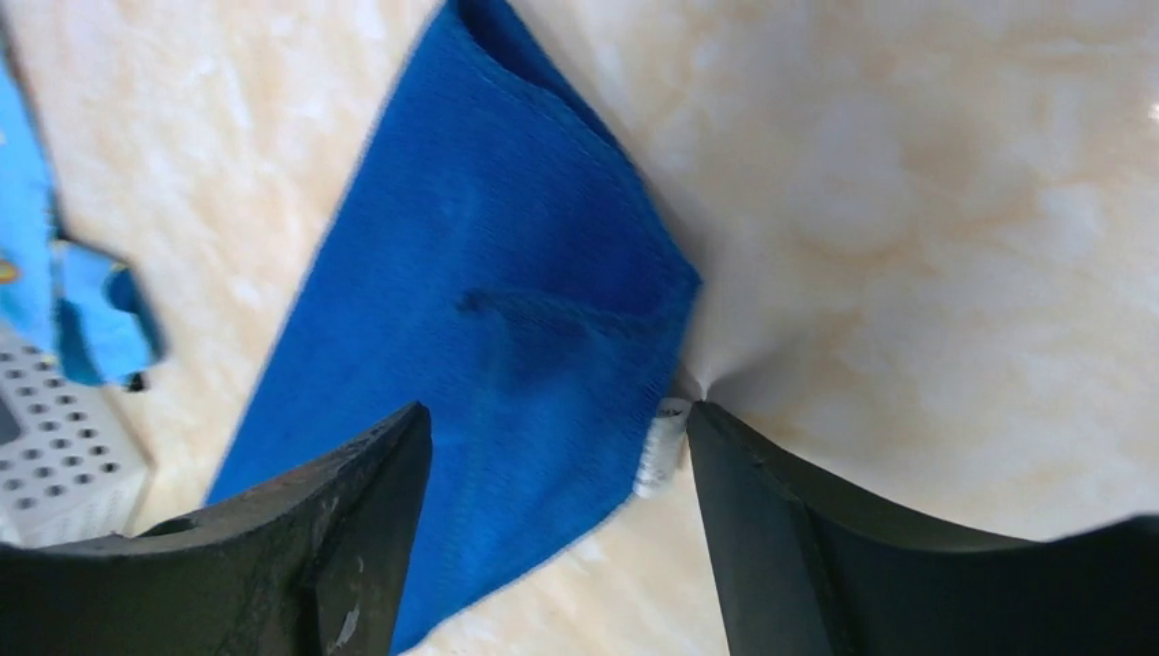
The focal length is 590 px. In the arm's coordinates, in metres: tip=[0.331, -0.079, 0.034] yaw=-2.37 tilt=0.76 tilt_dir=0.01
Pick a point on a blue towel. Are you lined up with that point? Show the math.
Blue towel: at (496, 294)
Spot straight below the gripper: (590, 394)
Error right in the picture ~ -0.034 m
Error up in the picture ~ 0.021 m
Picture right, in the arm's axes = (cos(yaw), sin(yaw)) = (cos(-2.37), sin(-2.37)) = (-0.717, -0.697)
Picture up, in the arm's axes = (-sin(yaw), cos(yaw)) = (0.697, -0.717)
Move = error right * picture right + error up * picture up = -0.034 * (-0.717, -0.697) + 0.021 * (0.697, -0.717) = (0.039, 0.009) m
Target = tip + move = (0.331, -0.079) + (0.039, 0.009) = (0.370, -0.070) m
Distance to move = sqrt(0.039**2 + 0.009**2) = 0.040 m
Lined up (within 0.02 m)? 0.040 >= 0.02, so no
